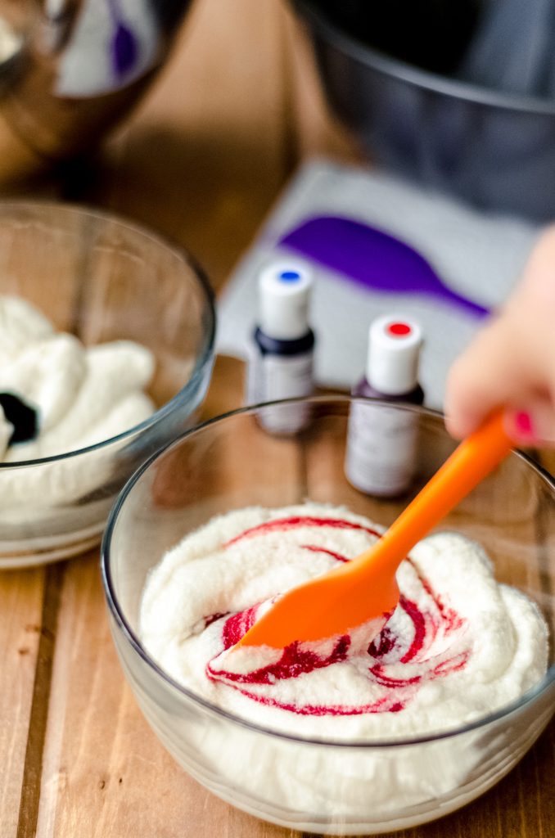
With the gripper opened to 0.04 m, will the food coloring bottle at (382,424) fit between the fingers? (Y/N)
Y
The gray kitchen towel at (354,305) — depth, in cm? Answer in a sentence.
In this image, the depth of the gray kitchen towel at (354,305) is roughly 72.0 cm.
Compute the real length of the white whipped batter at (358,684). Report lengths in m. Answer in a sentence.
In real life, the white whipped batter at (358,684) is about 0.141 m long.
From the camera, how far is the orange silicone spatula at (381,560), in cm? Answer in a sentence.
The distance between the lens and the orange silicone spatula at (381,560) is 51.8 cm.
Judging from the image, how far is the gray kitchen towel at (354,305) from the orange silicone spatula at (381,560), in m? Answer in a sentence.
From the gray kitchen towel at (354,305) to the orange silicone spatula at (381,560) it is 0.226 m.
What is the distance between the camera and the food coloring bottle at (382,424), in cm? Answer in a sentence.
The camera sees the food coloring bottle at (382,424) at a depth of 58.6 cm.
